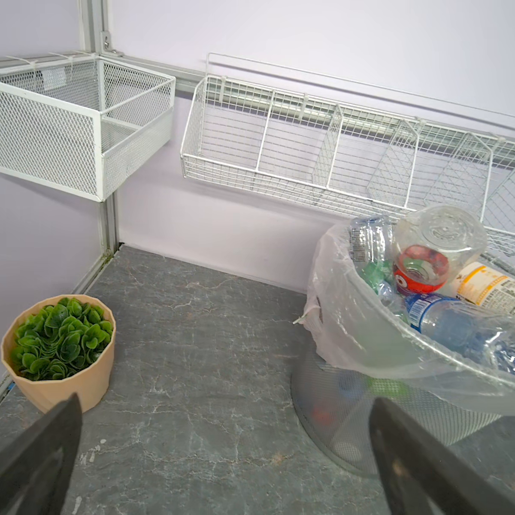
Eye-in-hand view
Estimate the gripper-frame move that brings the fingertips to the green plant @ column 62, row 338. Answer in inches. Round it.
Move the gripper 8 in left, 7 in down and 9 in forward.
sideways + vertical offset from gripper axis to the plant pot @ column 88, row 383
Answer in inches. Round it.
In the end effector's frame, pointing the fingers straight at the plant pot @ column 88, row 383 calls for a shift of 7 in left and 9 in down.
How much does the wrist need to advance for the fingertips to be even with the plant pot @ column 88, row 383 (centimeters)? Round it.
21 cm forward.
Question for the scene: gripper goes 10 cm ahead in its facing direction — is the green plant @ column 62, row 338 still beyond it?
Yes.
